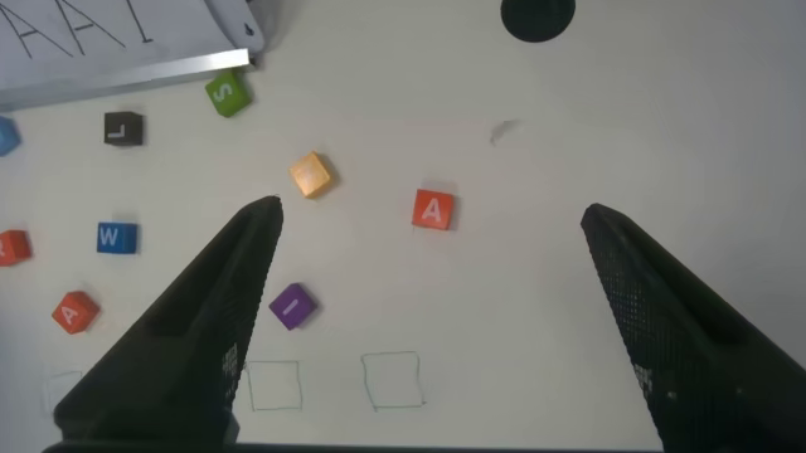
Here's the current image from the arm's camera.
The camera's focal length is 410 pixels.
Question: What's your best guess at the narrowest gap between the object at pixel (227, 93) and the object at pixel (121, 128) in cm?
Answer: Approximately 7.9 centimeters

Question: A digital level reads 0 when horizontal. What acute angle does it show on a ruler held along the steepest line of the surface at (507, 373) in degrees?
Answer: Approximately 0°

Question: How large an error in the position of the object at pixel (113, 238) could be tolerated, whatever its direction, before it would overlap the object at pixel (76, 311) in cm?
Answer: Approximately 5.1 centimeters

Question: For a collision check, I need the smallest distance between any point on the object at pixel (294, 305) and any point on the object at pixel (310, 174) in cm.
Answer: Approximately 7.5 centimeters

